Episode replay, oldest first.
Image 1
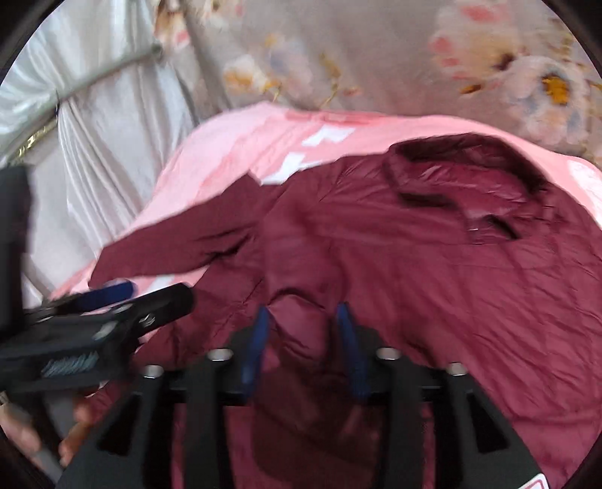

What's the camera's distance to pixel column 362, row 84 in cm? 38.4 cm.
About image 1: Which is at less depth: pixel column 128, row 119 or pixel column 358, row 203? Pixel column 358, row 203.
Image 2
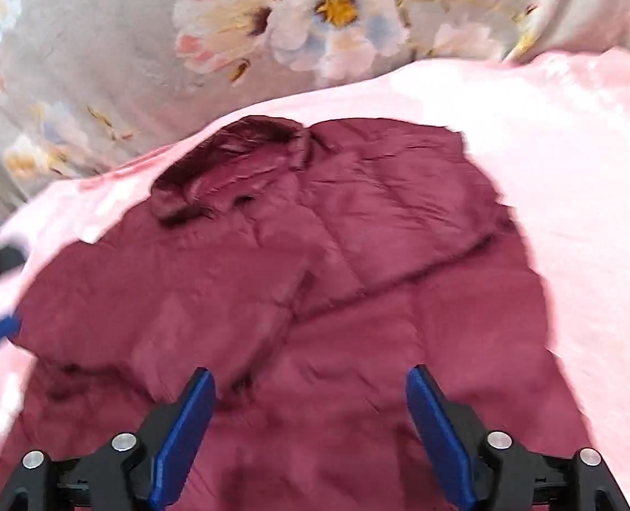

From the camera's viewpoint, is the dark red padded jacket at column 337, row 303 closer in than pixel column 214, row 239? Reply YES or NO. YES.
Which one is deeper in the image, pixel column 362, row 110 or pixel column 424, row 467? Pixel column 362, row 110.
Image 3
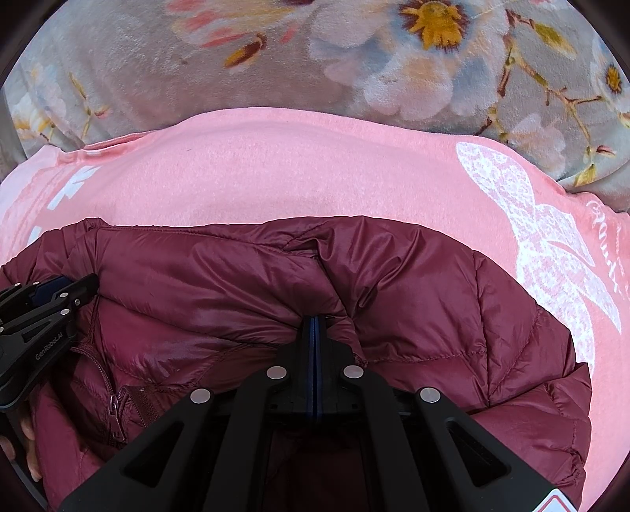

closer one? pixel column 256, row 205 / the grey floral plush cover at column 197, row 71 Pixel column 256, row 205.
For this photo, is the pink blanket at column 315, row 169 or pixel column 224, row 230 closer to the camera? Pixel column 224, row 230.
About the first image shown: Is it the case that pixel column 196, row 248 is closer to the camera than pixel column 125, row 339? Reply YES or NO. NO.
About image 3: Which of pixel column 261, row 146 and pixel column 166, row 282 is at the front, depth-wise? Pixel column 166, row 282.
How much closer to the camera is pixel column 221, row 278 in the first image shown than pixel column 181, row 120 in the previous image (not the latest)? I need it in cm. 32.1 cm.
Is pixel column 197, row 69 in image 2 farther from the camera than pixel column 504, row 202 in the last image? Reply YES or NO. YES.
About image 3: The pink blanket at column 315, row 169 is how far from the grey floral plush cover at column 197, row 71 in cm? 19.3 cm.
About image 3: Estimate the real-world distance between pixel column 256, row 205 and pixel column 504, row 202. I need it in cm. 22.4 cm.
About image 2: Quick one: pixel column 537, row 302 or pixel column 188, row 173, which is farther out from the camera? Pixel column 188, row 173.
